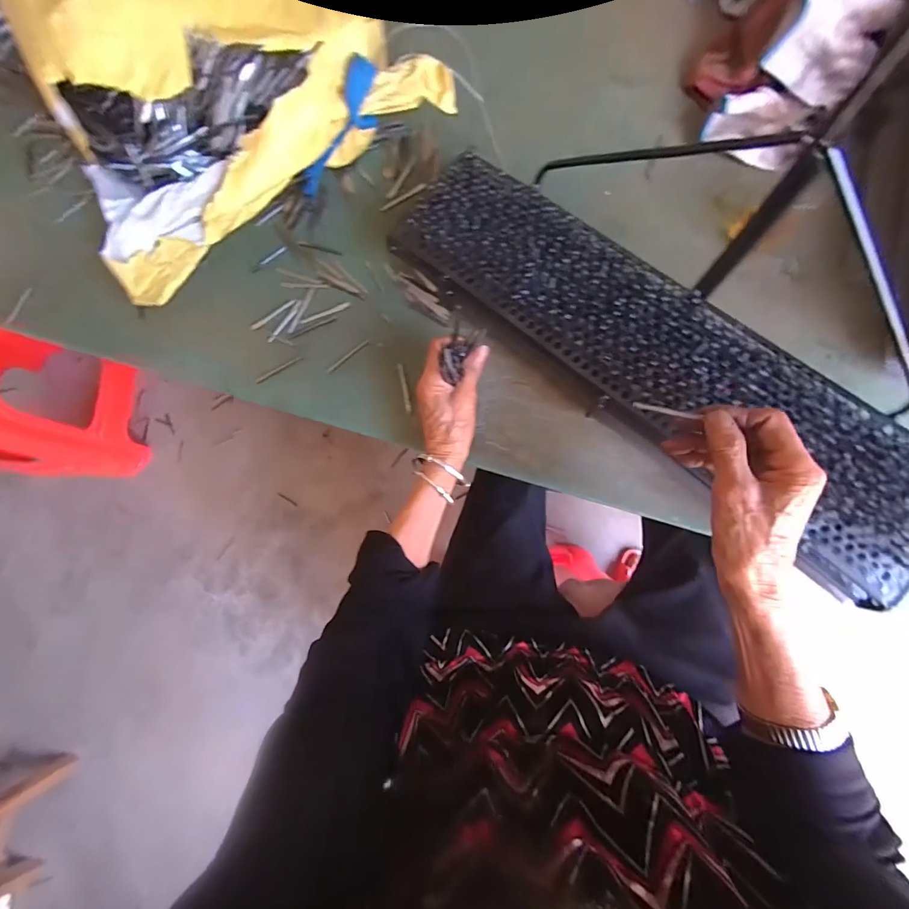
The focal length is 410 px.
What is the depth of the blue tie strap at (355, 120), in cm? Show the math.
Opposite edges: (366, 58), (309, 196)
Real size: about 18.3 cm
Size in pixels = sqrt((366 - 309)^2 + (196 - 58)^2) = 149 px
Depth = focal length * real size / size in pixels = 410 * 18.3 / 149 = 50.4 cm
